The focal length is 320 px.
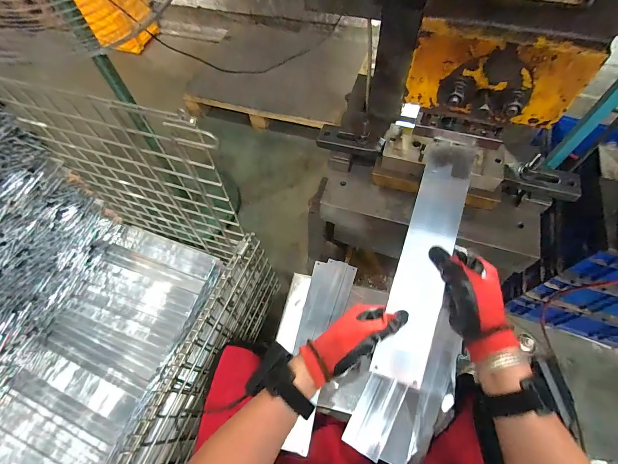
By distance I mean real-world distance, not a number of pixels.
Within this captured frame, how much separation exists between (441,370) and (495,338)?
232 mm

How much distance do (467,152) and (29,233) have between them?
90.6 centimetres

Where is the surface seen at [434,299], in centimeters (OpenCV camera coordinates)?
(16.2, 8.7, 41.3)

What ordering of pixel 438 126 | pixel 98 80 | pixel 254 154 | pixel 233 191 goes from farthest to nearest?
pixel 254 154 → pixel 233 191 → pixel 98 80 → pixel 438 126

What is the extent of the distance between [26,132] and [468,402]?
97.5 cm

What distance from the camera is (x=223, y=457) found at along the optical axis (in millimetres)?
321

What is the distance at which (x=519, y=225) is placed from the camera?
0.540 metres

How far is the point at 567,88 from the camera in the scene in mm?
325

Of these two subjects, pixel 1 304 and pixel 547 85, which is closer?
pixel 547 85

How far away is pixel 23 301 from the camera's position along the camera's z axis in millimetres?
761

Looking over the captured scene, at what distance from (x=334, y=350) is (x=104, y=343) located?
0.828 m

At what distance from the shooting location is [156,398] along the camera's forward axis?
2.005 feet

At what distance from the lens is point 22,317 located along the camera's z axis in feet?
2.519

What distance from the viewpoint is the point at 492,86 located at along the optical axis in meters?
0.347

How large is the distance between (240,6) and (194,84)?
22.52 inches

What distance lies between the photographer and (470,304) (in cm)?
37.6

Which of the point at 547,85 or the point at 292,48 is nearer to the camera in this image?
the point at 547,85

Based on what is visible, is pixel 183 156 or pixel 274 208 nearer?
pixel 183 156

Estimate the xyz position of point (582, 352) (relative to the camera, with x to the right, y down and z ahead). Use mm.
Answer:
(930, 410, 1091)

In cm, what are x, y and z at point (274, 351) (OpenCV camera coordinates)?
(-4.9, 16.6, 44.7)

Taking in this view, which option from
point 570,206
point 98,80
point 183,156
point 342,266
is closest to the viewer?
point 183,156

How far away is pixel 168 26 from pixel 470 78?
2333mm

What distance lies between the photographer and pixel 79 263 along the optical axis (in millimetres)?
880
